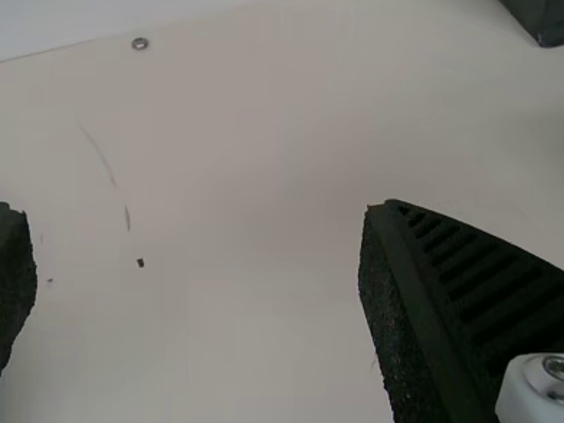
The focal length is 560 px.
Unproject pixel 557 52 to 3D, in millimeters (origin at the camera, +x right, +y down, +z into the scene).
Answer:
(226, -132, 471)

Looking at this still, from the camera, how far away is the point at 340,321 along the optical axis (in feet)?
1.132

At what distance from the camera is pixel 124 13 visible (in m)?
0.457

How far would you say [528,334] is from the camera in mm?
84

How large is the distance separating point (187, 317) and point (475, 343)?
0.903 ft

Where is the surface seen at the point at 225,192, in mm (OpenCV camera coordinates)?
(-40, -14, 390)

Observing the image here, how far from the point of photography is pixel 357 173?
0.403m

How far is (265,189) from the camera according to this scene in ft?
1.289

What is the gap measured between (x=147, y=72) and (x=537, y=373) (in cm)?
42.5

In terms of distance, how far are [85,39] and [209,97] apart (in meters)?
0.130

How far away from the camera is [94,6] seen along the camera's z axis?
44.2 cm

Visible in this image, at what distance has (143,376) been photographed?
0.324 meters

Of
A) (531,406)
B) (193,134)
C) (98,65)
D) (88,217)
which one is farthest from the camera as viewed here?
(98,65)

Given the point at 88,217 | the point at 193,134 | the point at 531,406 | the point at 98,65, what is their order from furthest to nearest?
the point at 98,65, the point at 193,134, the point at 88,217, the point at 531,406

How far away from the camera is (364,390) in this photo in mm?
325

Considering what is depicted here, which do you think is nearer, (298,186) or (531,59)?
(298,186)

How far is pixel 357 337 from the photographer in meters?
0.341

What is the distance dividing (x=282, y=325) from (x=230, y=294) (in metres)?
0.037

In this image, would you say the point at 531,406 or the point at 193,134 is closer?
the point at 531,406

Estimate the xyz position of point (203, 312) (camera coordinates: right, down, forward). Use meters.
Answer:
(-0.048, 0.061, 0.345)

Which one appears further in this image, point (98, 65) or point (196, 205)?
point (98, 65)

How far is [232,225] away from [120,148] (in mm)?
107

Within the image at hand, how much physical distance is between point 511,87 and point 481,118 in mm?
45
